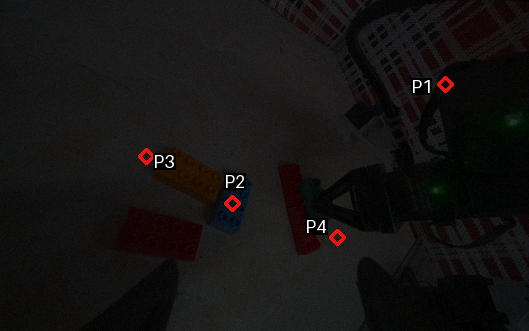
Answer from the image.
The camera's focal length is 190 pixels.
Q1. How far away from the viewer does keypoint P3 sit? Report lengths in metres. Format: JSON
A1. {"value_m": 0.192}

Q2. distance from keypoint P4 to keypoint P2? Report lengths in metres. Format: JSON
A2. {"value_m": 0.225}

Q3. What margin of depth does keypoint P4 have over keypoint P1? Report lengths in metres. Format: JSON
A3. {"value_m": 0.187}

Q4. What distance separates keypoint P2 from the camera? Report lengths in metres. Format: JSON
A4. {"value_m": 0.207}

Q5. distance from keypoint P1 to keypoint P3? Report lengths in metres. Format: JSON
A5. {"value_m": 0.276}

